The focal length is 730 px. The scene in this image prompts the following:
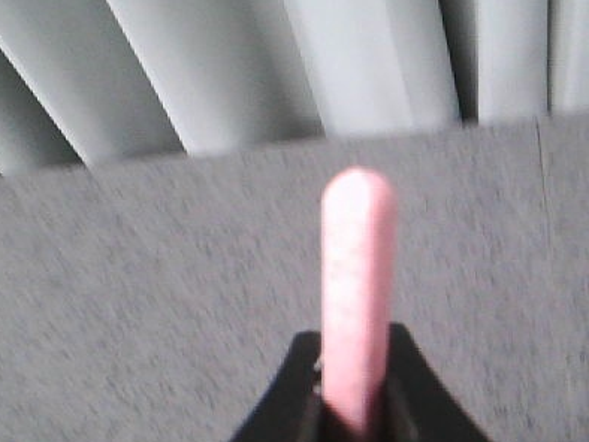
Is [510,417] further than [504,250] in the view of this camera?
No

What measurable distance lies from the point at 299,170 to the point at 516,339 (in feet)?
0.573

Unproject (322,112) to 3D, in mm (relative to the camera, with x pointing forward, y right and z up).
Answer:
(489, 18, 73)

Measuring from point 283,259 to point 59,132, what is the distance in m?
0.234

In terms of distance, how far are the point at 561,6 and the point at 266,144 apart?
217 millimetres

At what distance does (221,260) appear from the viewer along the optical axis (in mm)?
431

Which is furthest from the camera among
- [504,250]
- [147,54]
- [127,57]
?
[127,57]

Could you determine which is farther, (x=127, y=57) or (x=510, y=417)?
(x=127, y=57)

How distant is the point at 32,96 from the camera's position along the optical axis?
1.749ft

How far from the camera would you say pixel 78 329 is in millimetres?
430

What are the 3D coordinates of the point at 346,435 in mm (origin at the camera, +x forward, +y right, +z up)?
(90, 6, -26)

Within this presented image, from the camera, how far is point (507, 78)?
1.347 feet

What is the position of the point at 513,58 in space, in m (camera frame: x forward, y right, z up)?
(0.400, 0.122, 0.090)

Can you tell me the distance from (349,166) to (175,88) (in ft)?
0.386

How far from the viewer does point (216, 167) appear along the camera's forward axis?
0.482 metres

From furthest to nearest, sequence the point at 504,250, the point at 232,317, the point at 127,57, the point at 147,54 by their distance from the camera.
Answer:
the point at 127,57 > the point at 147,54 > the point at 232,317 > the point at 504,250

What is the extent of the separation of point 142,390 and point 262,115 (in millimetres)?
199

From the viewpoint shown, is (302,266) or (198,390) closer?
(198,390)

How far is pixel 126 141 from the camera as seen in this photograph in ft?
1.757

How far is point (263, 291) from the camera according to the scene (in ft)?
1.337

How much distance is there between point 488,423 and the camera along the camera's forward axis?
32.5 cm

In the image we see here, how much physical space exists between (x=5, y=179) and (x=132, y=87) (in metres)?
0.114

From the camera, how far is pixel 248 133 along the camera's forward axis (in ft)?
1.631
